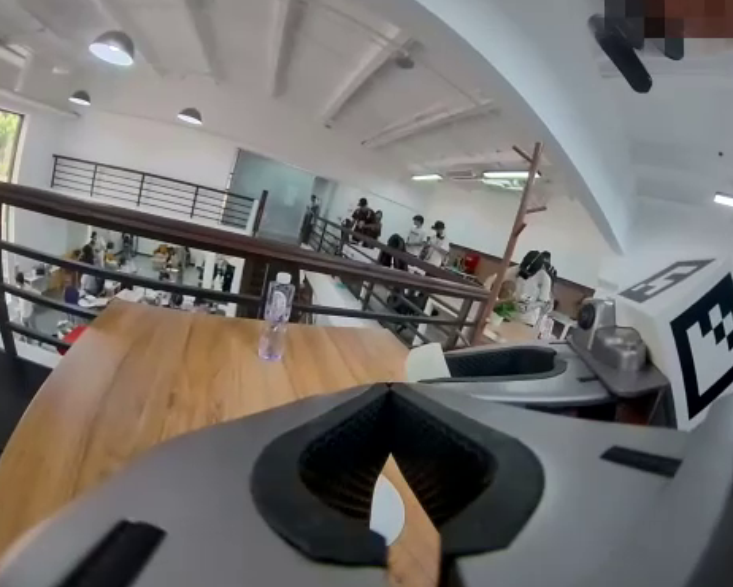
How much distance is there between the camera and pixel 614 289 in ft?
9.157

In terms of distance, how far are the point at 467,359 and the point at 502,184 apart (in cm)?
487.3

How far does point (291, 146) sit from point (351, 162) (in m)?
1.634

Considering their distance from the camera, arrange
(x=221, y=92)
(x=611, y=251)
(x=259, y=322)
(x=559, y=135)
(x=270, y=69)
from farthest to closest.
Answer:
(x=221, y=92) > (x=270, y=69) > (x=611, y=251) > (x=559, y=135) > (x=259, y=322)

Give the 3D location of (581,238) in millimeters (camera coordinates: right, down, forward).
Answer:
(3895, -920, 3318)

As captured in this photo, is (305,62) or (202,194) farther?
(202,194)

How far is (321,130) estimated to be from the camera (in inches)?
210.05

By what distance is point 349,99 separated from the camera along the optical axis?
3.946 m

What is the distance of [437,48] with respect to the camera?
78.1 centimetres

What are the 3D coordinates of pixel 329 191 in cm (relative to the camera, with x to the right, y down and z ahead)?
(-105.0, -275.9, 615.4)

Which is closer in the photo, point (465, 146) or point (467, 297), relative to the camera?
point (467, 297)

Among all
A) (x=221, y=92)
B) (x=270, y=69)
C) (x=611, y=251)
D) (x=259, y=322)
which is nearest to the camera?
(x=259, y=322)

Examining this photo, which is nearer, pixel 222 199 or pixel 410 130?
pixel 410 130

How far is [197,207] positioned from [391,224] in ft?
15.672

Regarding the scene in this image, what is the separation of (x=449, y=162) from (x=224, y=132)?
525.1 centimetres

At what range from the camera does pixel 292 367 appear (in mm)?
620

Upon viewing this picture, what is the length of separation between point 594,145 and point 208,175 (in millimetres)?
6900

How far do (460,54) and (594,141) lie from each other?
168.3 centimetres

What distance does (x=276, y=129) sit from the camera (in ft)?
16.232

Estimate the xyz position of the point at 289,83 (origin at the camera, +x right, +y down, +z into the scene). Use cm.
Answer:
(-175.3, -439.7, 393.1)

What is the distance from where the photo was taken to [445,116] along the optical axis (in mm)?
3179

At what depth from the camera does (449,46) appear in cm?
74.2

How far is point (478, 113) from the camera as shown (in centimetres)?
279.1
